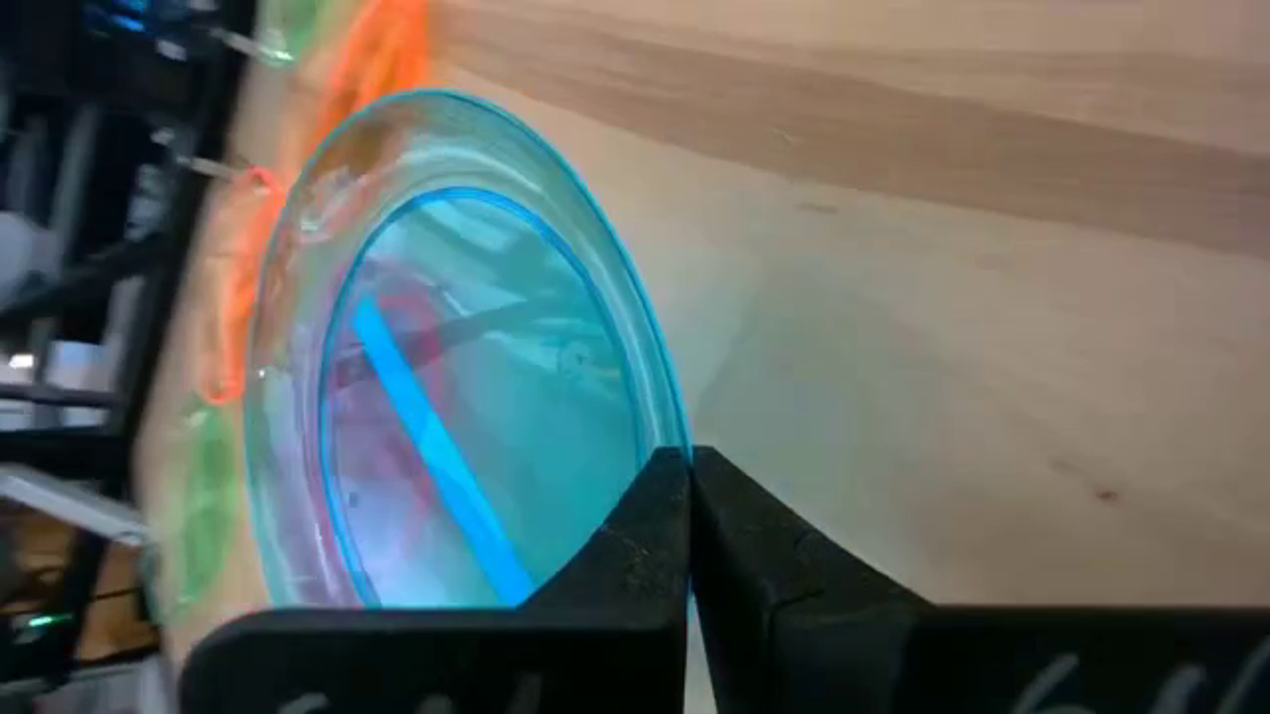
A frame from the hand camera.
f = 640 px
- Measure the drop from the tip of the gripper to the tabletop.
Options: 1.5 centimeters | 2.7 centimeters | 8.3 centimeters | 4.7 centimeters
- 4.7 centimeters
